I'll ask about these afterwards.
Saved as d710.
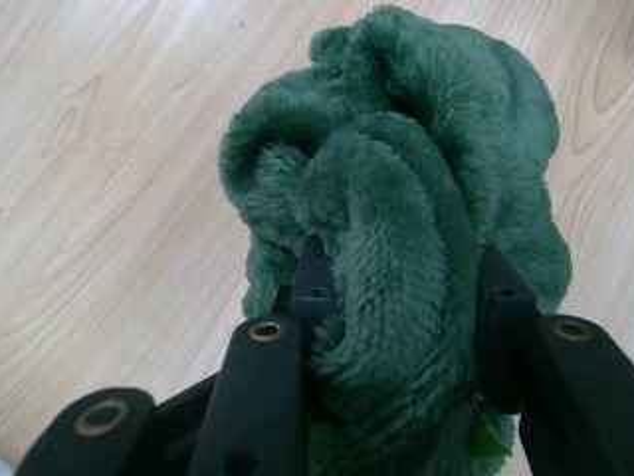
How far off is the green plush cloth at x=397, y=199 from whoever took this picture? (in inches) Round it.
3 inches

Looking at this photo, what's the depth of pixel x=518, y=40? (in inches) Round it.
9 inches

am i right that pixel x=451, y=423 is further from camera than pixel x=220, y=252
no

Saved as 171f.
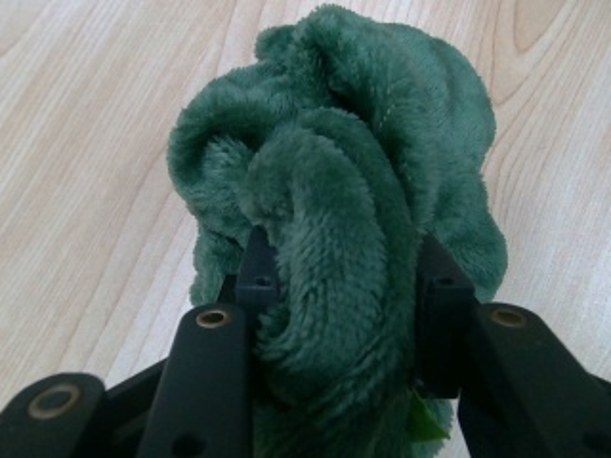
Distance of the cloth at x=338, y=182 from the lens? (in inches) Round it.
3 inches

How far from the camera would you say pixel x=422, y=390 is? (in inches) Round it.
3 inches

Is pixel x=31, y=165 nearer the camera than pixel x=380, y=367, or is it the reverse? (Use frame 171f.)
pixel x=380, y=367

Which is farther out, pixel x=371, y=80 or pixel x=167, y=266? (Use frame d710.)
pixel x=167, y=266

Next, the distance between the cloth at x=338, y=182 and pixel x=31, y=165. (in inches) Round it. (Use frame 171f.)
7 inches

